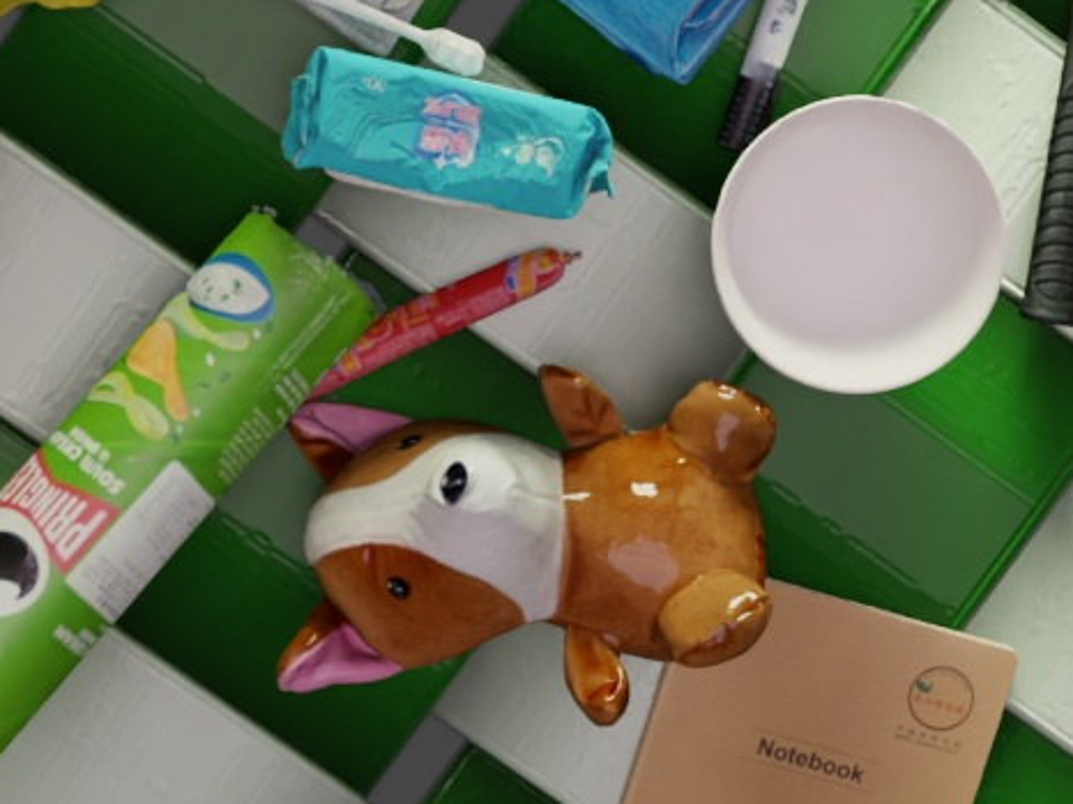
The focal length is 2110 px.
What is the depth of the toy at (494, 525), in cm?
84.5
